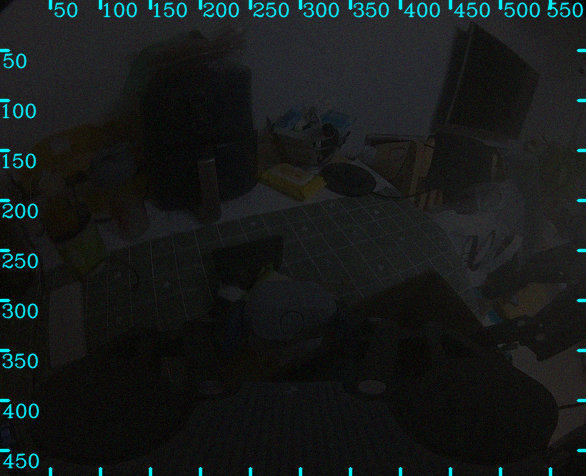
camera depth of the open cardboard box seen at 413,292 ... 0.303 metres
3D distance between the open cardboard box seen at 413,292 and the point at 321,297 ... 0.214 metres
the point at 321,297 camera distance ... 0.138 metres
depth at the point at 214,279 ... 0.459 metres
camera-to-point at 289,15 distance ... 0.627 metres
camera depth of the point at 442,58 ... 0.866 metres
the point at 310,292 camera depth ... 0.141 metres
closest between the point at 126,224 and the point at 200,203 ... the point at 126,224
